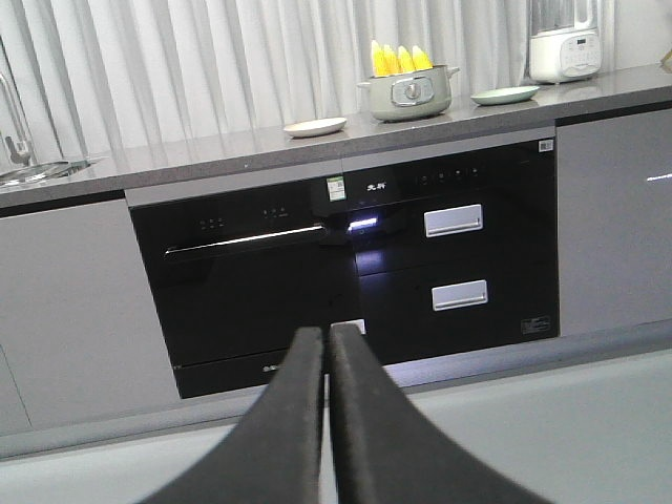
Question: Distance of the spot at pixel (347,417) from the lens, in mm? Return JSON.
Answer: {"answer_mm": 81}

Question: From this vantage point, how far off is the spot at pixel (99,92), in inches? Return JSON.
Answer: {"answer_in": 78.3}

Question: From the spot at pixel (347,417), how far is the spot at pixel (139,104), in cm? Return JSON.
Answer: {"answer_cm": 212.4}

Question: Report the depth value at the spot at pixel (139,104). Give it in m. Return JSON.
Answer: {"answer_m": 2.014}

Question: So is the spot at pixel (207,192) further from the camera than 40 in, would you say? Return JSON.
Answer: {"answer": true}

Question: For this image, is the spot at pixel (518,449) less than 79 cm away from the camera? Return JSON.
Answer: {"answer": false}

